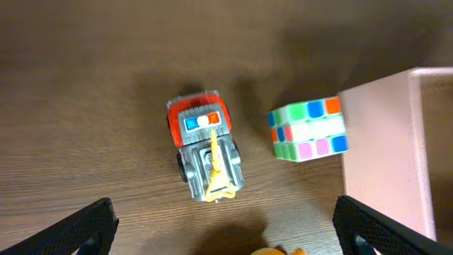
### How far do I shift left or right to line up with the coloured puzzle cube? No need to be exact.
My estimate is 3 in to the right.

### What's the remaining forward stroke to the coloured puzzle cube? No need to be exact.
About 5 in.

